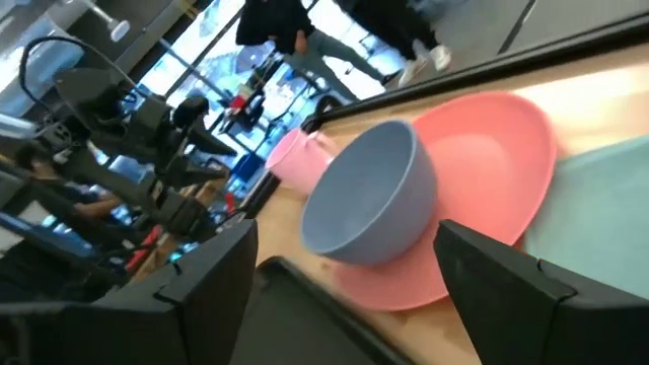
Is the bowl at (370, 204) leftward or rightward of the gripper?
right
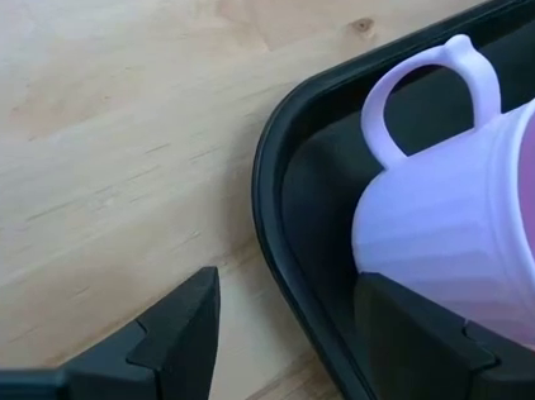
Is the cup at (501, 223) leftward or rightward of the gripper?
right
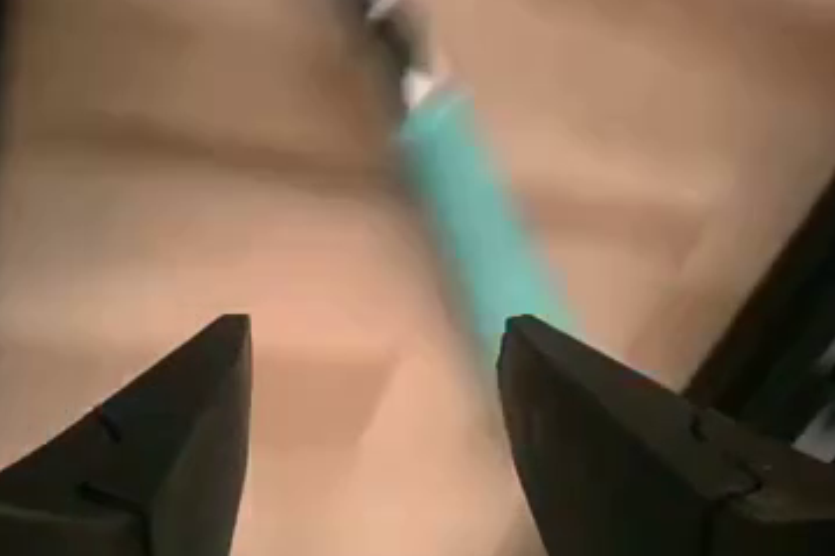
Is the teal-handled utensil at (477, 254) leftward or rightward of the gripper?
right
